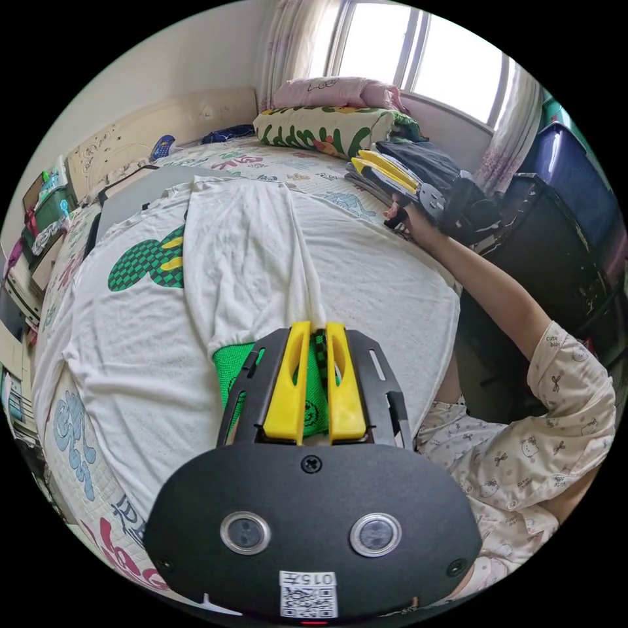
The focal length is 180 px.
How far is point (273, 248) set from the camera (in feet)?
1.007

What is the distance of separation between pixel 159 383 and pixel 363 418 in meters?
0.250

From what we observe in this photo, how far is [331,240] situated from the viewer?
34.2 centimetres

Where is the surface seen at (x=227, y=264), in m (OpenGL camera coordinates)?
(-0.151, 0.092, -0.275)

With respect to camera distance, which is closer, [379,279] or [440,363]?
[440,363]

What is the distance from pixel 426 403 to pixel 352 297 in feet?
0.623

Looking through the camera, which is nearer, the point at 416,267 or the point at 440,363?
the point at 440,363

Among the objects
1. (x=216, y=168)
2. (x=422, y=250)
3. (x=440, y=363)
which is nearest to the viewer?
(x=440, y=363)

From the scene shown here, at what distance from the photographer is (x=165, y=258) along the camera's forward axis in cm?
27.5

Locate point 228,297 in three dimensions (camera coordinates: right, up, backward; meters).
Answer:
(-0.126, 0.033, -0.240)

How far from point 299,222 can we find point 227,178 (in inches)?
14.04

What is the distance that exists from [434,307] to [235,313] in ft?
1.066

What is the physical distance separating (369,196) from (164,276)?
63.9 centimetres

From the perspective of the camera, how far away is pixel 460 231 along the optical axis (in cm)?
39.5

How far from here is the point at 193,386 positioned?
0.184m

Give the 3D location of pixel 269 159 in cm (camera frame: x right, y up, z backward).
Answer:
(-23.7, 78.4, -67.5)

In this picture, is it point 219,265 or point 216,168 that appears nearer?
point 219,265

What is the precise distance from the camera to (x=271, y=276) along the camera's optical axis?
0.901 feet

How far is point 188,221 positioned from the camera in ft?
1.070

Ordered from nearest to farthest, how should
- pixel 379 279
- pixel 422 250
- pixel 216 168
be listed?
1. pixel 379 279
2. pixel 422 250
3. pixel 216 168

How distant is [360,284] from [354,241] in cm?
11.8

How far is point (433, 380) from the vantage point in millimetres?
230

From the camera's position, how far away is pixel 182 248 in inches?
11.40
